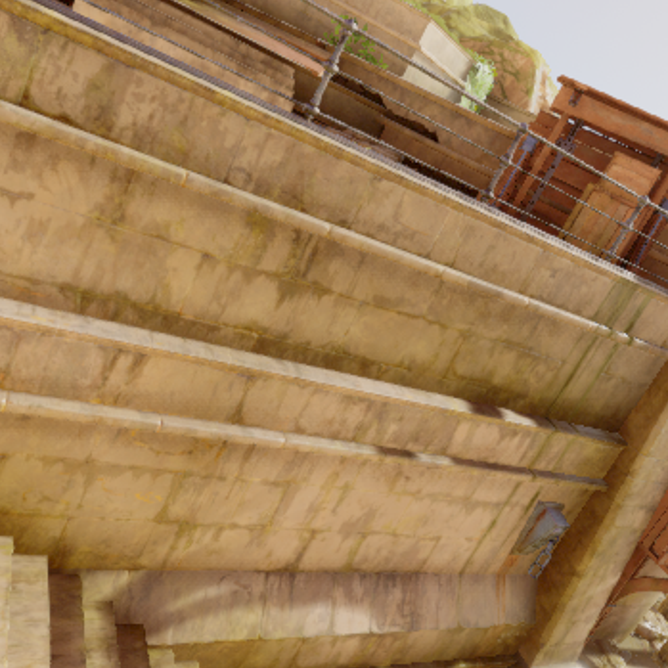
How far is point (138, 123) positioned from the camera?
14.5 ft

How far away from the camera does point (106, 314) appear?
5.08m

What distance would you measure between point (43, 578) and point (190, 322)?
103 inches

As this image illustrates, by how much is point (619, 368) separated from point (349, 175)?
5.14 metres

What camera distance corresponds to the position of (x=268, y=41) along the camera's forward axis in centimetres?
953

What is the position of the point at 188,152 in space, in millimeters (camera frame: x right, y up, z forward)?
(-1129, 1427, 4658)

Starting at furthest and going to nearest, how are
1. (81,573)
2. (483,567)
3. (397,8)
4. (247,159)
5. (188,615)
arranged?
(397,8), (483,567), (188,615), (81,573), (247,159)

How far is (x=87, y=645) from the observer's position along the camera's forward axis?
18.8 ft

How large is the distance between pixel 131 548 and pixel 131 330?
7.84 ft

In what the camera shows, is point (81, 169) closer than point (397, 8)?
Yes

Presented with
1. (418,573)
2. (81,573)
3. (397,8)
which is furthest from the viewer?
(397,8)

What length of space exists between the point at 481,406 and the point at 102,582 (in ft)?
14.7

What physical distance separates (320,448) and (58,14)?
14.5 feet

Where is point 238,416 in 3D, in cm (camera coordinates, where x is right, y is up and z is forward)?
(-91, -76, 591)

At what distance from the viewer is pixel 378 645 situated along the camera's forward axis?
26.6 ft

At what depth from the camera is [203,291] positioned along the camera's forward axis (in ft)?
17.5

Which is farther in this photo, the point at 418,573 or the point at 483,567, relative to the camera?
the point at 483,567

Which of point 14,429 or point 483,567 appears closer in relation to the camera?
point 14,429

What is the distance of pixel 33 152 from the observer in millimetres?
4244

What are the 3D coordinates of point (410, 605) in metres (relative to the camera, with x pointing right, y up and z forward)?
(1.00, -3.49, 8.30)

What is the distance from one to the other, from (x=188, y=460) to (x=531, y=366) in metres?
4.22

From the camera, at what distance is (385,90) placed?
9.79m

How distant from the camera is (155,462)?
5.80 meters
